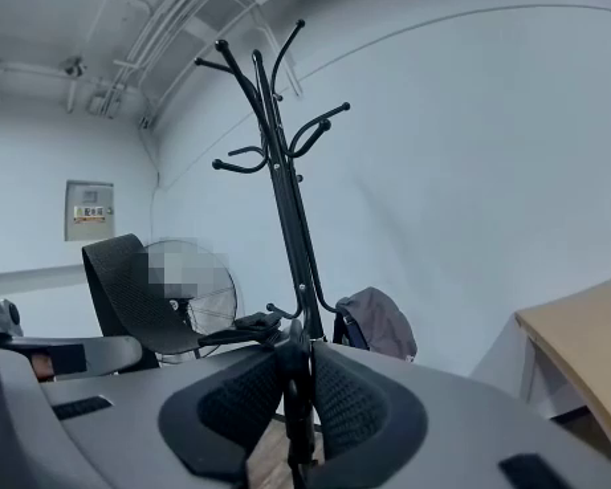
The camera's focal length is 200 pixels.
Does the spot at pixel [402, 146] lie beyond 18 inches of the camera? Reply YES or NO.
YES.
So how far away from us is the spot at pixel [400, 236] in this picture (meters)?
0.83 meters or so.
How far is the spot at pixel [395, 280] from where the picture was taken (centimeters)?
I'd estimate 85 centimeters.
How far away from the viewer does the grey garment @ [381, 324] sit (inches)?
It's roughly 15 inches from the lens.
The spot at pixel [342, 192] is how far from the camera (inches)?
I'd say 37 inches.
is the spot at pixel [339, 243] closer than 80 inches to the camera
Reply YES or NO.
YES.
